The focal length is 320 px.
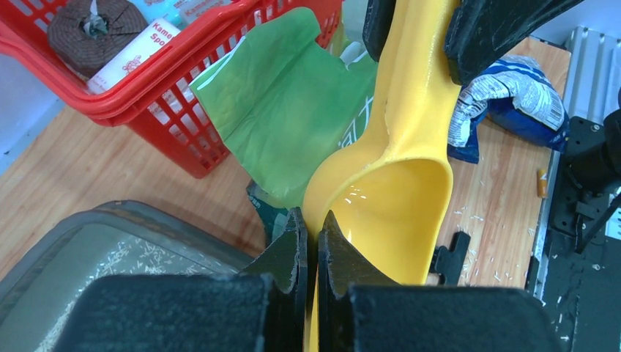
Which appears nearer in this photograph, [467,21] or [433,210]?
[467,21]

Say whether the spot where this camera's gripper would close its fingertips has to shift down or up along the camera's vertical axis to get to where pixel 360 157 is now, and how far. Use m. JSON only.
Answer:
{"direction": "up", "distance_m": 0.025}

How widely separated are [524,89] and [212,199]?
431 millimetres

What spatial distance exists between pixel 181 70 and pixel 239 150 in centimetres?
10.1

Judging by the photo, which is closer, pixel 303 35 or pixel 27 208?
pixel 303 35

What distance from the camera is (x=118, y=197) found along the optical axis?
1.407 feet

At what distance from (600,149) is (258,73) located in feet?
1.544

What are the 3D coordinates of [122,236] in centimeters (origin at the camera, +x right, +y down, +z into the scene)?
(-24.4, 7.2, 39.6)

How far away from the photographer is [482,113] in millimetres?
404

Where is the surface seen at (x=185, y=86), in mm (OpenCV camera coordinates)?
(-113, -80, 272)

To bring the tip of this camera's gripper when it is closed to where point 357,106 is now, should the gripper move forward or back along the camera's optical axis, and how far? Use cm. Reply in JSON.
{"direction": "forward", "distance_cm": 9.7}

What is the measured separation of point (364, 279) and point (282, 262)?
23 millimetres

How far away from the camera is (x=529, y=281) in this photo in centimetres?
41.3

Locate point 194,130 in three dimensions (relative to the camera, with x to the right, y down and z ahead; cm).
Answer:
(-12.8, -5.1, 33.2)

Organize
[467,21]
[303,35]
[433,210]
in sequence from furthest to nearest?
[303,35] > [433,210] > [467,21]

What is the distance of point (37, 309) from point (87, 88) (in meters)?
0.243

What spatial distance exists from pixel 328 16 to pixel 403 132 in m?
0.373

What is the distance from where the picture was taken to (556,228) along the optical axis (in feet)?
1.429

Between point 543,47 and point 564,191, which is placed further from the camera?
point 543,47

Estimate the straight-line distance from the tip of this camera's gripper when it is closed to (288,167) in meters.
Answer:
0.072

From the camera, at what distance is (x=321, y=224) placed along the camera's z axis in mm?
116

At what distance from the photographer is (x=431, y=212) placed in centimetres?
13.7

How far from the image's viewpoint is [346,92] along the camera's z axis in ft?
0.800

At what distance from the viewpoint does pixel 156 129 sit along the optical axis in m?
0.278

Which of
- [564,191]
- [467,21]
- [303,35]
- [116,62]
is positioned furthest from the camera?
[564,191]

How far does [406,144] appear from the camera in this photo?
4.00 inches

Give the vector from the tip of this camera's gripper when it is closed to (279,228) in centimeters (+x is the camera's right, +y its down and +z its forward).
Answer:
(-3.9, 3.6, 19.2)
